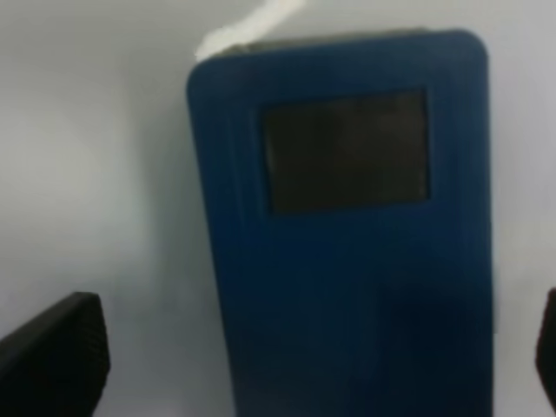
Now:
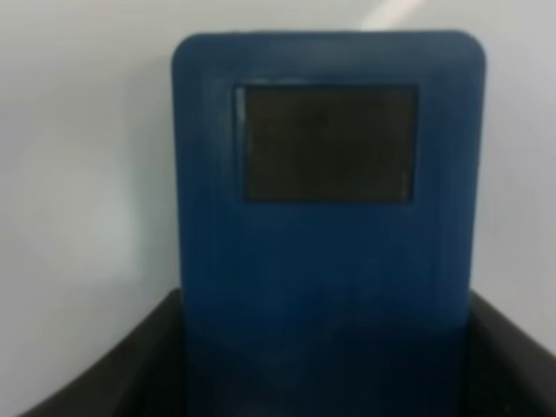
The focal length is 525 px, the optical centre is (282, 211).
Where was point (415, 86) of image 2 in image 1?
moved
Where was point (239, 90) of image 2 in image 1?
moved
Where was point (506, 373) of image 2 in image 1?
on the gripper
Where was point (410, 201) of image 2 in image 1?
moved
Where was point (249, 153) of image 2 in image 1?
moved
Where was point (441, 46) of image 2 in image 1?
moved
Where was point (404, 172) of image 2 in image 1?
moved
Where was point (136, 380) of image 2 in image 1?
on the gripper
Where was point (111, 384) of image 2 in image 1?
on the gripper
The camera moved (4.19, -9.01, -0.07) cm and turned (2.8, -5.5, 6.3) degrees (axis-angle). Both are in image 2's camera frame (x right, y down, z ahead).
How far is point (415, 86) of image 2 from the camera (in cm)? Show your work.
Same point in image 1: it moved, so can't triangulate
Depth by eye ≈ 9.9 cm
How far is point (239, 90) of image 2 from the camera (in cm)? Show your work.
Same point in image 1: it moved, so can't triangulate
Depth by eye ≈ 10.1 cm
